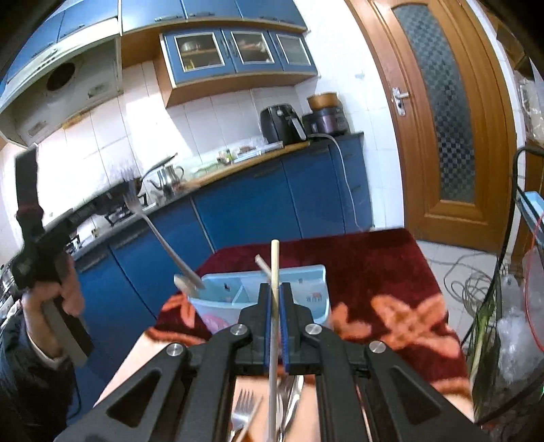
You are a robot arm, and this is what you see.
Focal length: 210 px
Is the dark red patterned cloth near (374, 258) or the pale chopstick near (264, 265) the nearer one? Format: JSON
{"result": "pale chopstick"}

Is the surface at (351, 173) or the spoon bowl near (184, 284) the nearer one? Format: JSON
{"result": "spoon bowl near (184, 284)"}

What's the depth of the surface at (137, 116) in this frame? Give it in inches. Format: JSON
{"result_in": 35.7}

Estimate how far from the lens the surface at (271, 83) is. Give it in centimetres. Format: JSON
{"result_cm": 123.8}

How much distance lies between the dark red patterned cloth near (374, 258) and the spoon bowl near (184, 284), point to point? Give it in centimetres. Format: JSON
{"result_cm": 35.4}

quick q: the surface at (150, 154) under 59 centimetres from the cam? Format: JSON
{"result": false}

